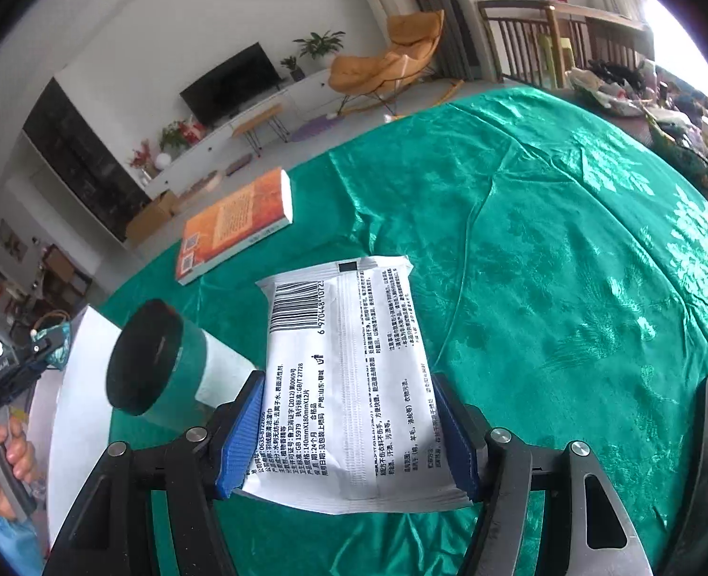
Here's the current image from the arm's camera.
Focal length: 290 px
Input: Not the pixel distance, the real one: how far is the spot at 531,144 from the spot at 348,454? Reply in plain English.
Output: The actual distance between the spot at 531,144 and the spot at 348,454 is close to 39.9 centimetres.
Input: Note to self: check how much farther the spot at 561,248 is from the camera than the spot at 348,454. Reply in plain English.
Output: In this image, the spot at 561,248 is behind the spot at 348,454 by roughly 11.6 centimetres.
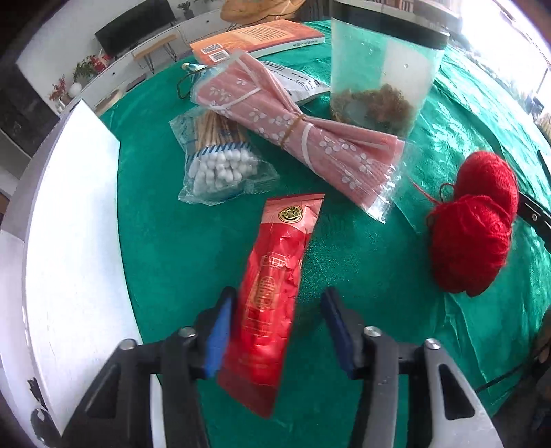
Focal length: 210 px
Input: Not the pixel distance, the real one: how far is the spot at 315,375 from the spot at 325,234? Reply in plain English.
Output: The actual distance between the spot at 315,375 and the spot at 325,234 is close to 9.5 centimetres.
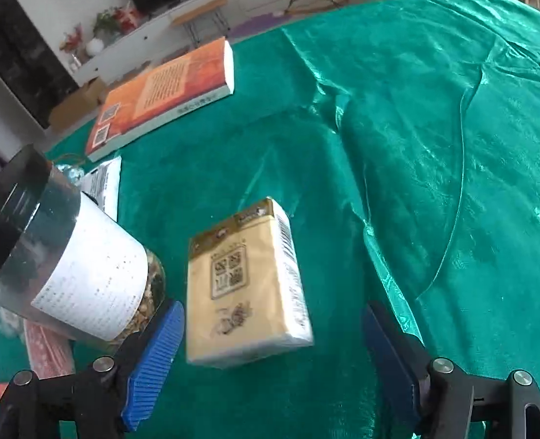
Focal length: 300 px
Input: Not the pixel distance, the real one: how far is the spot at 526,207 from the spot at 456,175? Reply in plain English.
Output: The actual distance between the spot at 526,207 and the spot at 456,175 is close to 4.9 centimetres.
